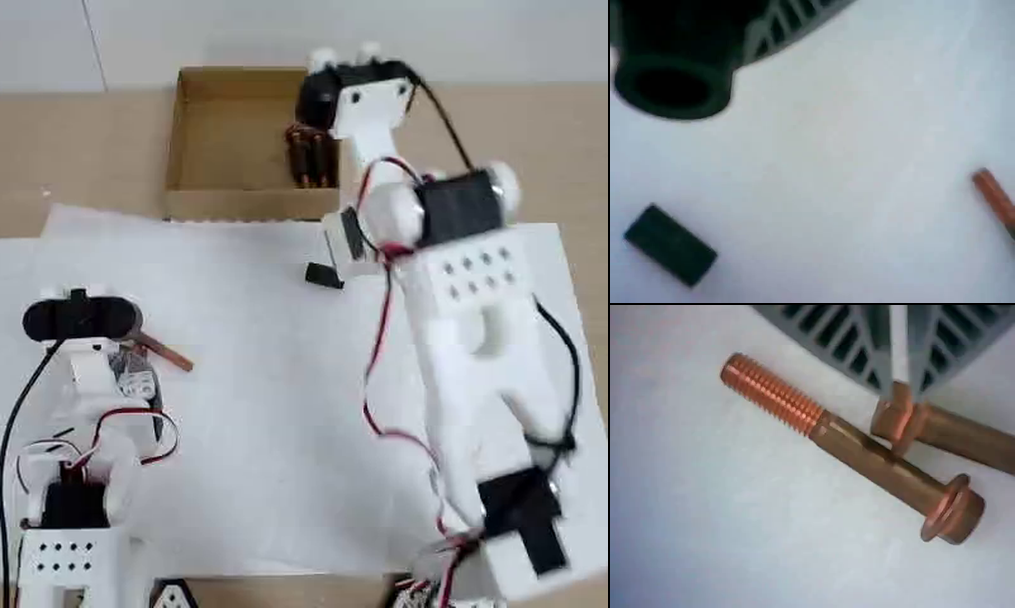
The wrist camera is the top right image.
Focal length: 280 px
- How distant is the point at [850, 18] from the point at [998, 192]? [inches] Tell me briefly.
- About 8.8 inches.
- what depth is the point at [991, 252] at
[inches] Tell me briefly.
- 11.0 inches from the camera.
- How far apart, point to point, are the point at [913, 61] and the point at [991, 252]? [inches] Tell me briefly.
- ~8.0 inches
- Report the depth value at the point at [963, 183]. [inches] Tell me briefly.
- 11.1 inches, roughly.
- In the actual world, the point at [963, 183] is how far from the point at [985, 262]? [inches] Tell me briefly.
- I'd say 3.2 inches.
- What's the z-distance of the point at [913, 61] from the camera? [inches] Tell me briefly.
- The point at [913, 61] sits about 11.3 inches away.
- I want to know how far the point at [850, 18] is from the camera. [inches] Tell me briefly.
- Somewhere near 11.3 inches.
